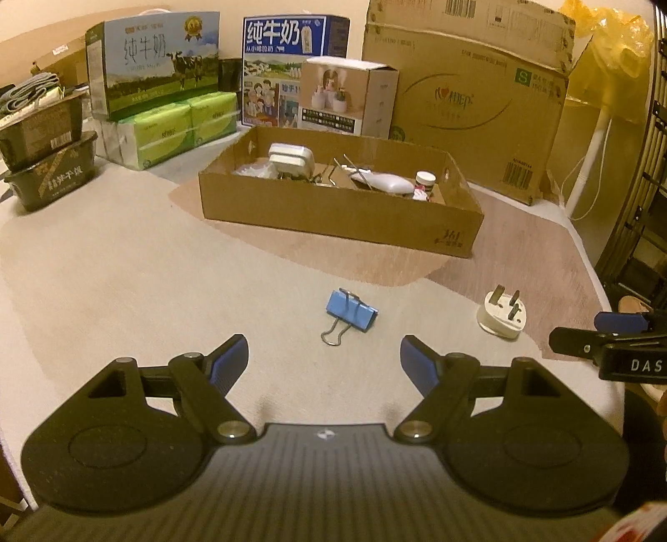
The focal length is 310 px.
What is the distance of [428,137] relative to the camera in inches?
21.89

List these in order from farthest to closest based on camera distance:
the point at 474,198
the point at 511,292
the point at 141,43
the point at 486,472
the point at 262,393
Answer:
the point at 141,43 → the point at 474,198 → the point at 511,292 → the point at 262,393 → the point at 486,472

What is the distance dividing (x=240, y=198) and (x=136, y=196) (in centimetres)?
20.7

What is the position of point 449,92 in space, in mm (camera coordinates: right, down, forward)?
(230, -319, 480)

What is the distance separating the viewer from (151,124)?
1.467 ft

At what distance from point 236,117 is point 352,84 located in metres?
0.31

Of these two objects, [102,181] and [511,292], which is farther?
[102,181]

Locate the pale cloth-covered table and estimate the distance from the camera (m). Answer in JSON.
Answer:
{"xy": [125, 267], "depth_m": 0.295}

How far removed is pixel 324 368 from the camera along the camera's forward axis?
0.24 m

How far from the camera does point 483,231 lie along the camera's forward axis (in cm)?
42.1

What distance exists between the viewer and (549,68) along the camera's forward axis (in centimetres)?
35.1

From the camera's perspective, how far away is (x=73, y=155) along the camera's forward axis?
1.277 ft

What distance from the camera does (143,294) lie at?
269 mm

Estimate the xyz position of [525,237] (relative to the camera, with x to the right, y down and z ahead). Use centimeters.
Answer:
(32.0, -4.2, 42.2)

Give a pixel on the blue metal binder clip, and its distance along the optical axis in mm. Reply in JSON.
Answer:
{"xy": [349, 314], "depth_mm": 267}

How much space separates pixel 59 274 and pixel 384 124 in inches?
23.01

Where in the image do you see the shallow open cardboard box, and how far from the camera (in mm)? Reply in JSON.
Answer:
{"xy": [334, 209], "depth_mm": 342}

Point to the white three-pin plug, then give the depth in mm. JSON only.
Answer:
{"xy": [501, 316], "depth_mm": 268}

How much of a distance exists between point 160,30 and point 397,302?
2.050 ft

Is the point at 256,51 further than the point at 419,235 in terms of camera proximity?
Yes

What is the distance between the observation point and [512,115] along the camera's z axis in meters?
0.44
